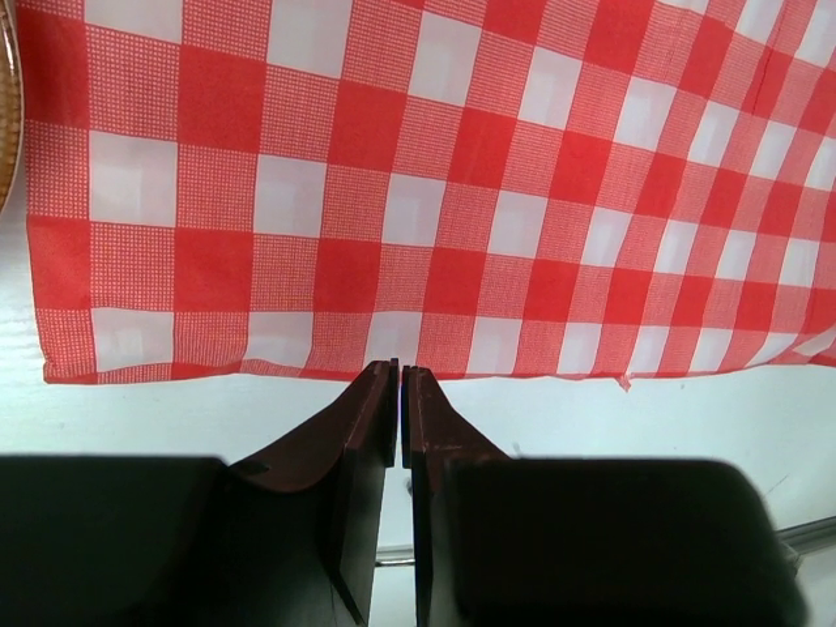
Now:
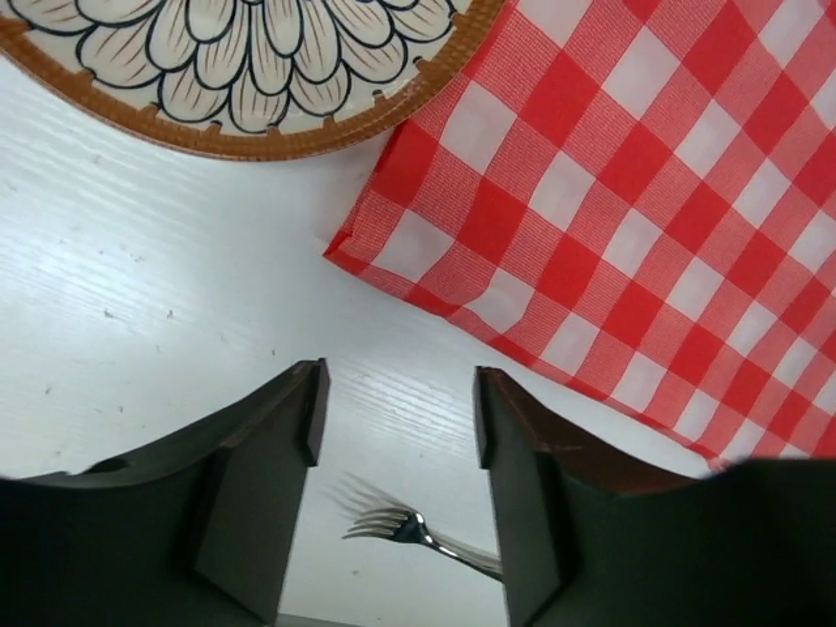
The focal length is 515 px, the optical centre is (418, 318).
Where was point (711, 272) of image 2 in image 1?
[528, 199]
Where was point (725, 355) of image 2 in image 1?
[587, 276]
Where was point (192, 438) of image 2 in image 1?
on the gripper
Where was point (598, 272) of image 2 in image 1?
[386, 258]
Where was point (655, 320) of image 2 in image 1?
[484, 276]
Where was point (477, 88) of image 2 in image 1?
[101, 136]
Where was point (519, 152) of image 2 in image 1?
[206, 180]
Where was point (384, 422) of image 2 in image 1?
hidden
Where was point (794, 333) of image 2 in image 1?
[662, 219]
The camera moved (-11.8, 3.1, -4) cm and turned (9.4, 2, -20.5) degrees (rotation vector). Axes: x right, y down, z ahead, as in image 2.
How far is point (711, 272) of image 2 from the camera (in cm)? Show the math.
In image 1: (528, 199)
Lens distortion: small
Without the rotation = (528, 199) rotated by (-9.4, -2, 20.5) degrees = (527, 326)
Parallax in x = 527 - 711 = -184 px
Pixels from centre = 527 - 418 = 109 px
Depth = (focal length * move right - pixels from centre * move ahead) / parallax = (515 * (-11.8) - 109 * (-4)) / (-184) = (-6077 - (-436)) / (-184) = -5641 / (-184) = 30.7 cm
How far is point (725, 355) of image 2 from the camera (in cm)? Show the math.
In image 1: (587, 276)
Lens distortion: small
Without the rotation = (587, 276) rotated by (-9.4, -2, 20.5) degrees = (558, 418)
Parallax in x = 558 - 725 = -167 px
Pixels from centre = 558 - 418 = 140 px
Depth = (focal length * move right - pixels from centre * move ahead) / parallax = (515 * (-11.8) - 140 * (-4)) / (-167) = (-6077 - (-560)) / (-167) = -5517 / (-167) = 33.0 cm
